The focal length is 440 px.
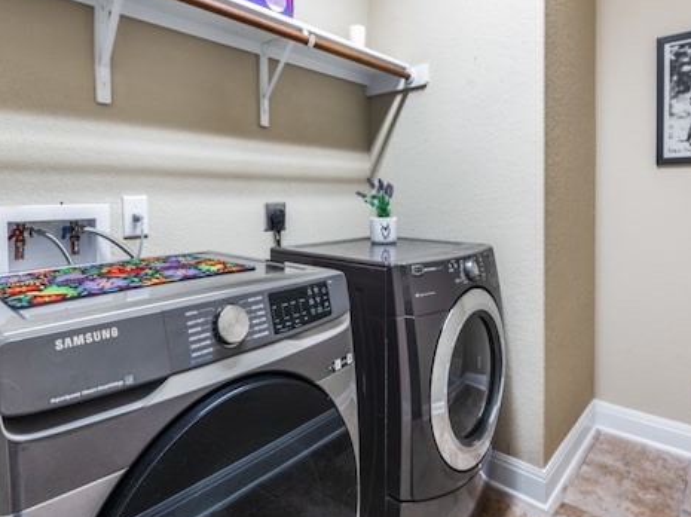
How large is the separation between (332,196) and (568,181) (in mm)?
983

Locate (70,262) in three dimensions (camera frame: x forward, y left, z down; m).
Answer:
(1.24, 0.73, 0.00)

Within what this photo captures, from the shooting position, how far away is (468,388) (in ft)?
4.80

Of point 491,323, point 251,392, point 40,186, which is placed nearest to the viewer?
point 251,392

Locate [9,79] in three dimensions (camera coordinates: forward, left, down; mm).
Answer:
(1130, 831, -451)

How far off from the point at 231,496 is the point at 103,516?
18 centimetres

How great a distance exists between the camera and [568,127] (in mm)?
1626

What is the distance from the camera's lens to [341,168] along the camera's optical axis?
1970 mm

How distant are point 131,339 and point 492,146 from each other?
140 cm

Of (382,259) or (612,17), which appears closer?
(382,259)

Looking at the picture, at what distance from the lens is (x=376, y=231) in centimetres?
164

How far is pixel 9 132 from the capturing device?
1.14m

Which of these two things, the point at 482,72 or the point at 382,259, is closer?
the point at 382,259

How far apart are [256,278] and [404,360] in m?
0.50

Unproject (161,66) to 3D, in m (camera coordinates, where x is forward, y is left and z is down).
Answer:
(1.38, 0.57, -0.61)

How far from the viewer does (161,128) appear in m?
1.40

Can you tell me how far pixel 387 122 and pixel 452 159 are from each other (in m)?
0.42

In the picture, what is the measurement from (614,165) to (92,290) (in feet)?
6.79

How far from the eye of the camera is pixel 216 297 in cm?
74

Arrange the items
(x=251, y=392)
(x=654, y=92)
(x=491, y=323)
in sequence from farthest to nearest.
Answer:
(x=654, y=92), (x=491, y=323), (x=251, y=392)

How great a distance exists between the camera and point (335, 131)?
6.32ft

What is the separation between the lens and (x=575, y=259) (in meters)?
1.77

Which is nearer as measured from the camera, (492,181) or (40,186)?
(40,186)
